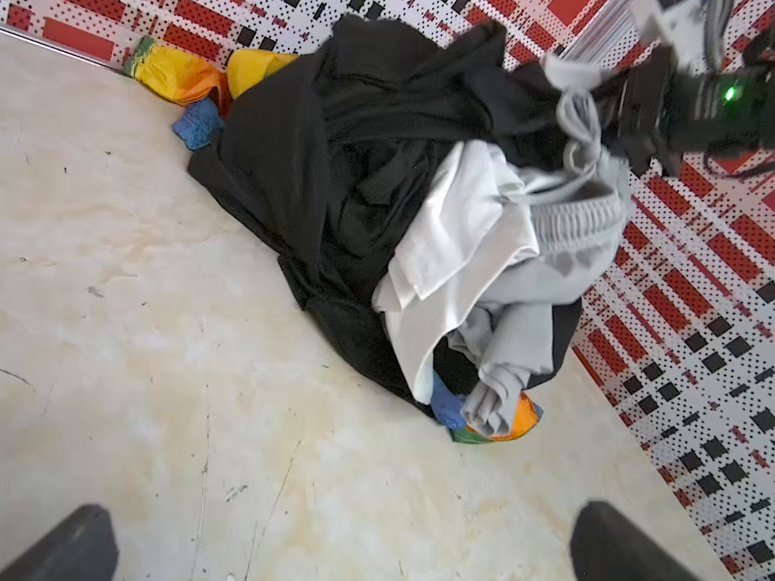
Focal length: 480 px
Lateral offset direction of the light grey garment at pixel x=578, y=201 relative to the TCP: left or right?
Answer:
Right.
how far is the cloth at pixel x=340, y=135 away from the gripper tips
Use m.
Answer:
Roughly 0.365 metres.
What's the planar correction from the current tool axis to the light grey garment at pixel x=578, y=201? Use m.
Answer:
Right: 0.195 metres, then down: 0.048 metres.
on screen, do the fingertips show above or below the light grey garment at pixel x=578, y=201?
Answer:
Below.
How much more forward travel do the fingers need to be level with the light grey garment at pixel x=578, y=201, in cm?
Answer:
Roughly 30.4 centimetres.
